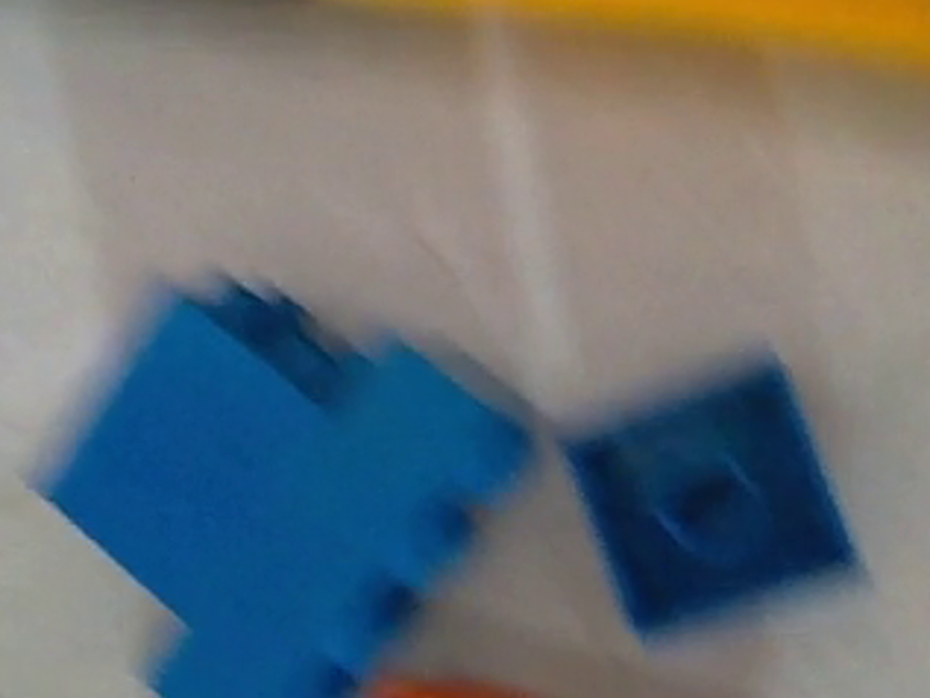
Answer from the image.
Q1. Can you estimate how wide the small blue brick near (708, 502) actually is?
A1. 3.0 cm

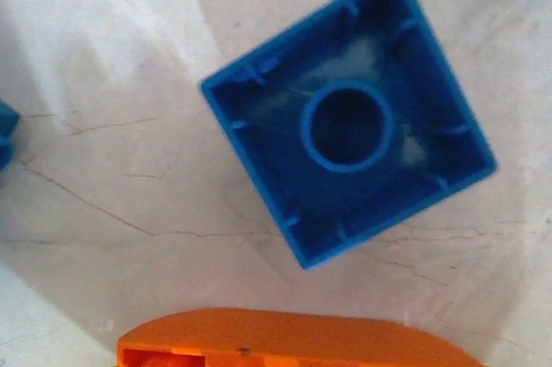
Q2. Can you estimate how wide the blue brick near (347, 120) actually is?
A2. 3.1 cm

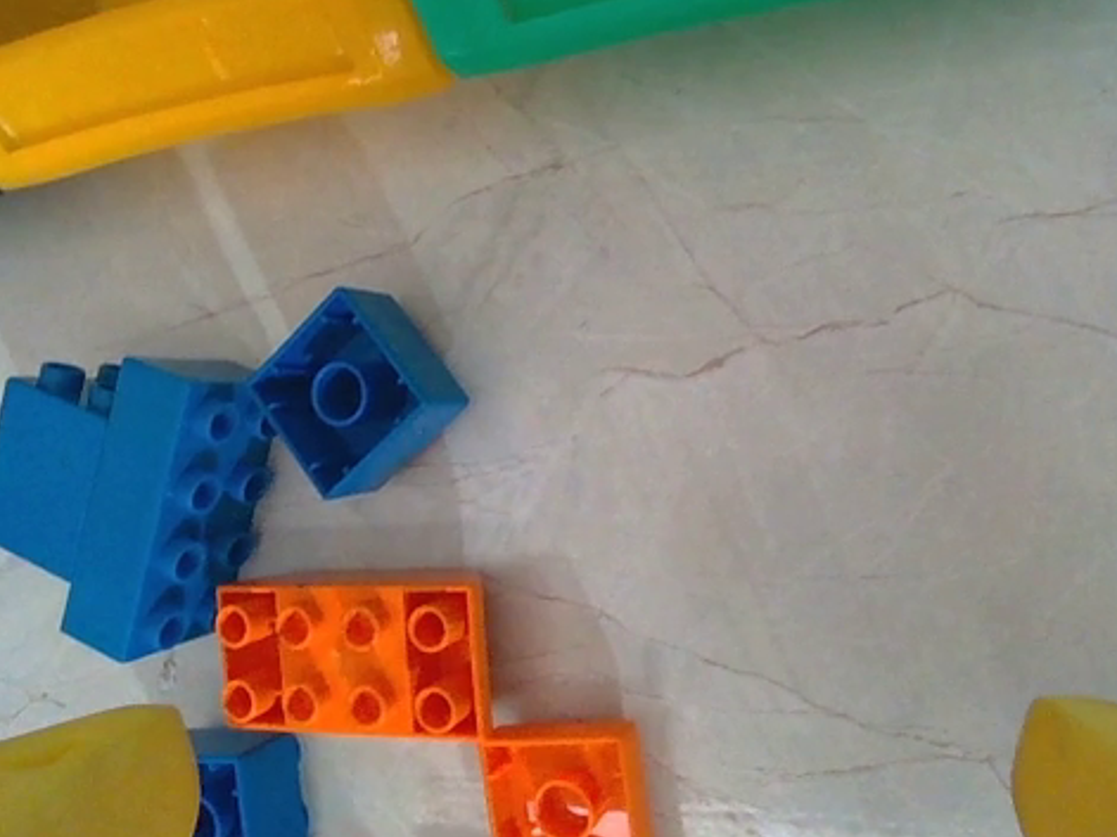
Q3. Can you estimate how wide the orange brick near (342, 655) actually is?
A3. 3.1 cm

